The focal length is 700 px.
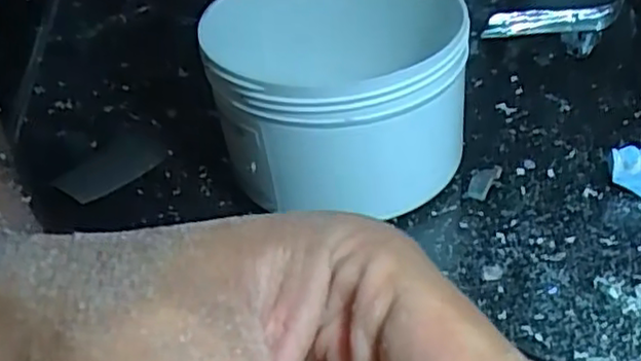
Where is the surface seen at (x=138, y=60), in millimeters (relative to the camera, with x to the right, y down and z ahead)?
(-87, -58, 363)

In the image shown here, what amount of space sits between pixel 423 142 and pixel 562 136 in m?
0.08

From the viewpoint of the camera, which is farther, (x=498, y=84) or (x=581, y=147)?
(x=498, y=84)

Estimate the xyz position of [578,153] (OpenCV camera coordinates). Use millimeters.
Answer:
(104, -11, 272)

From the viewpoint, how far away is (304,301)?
0.386 feet

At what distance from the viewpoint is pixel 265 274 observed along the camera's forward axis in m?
0.12

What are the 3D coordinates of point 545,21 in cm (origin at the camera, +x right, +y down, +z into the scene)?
(11.3, -8.0, 34.2)

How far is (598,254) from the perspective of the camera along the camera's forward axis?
23.0 cm

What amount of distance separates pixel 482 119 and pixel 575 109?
0.04 m

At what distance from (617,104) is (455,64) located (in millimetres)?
113

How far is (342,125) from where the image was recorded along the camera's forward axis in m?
0.22

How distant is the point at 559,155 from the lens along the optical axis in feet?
0.89

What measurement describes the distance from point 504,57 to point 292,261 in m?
0.24

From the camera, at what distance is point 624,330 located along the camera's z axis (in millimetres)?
204

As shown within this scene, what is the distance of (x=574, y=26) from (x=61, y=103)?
0.793 ft

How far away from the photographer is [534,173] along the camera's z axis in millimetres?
266

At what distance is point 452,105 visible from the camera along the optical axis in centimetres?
23.9

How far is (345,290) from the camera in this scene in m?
0.12
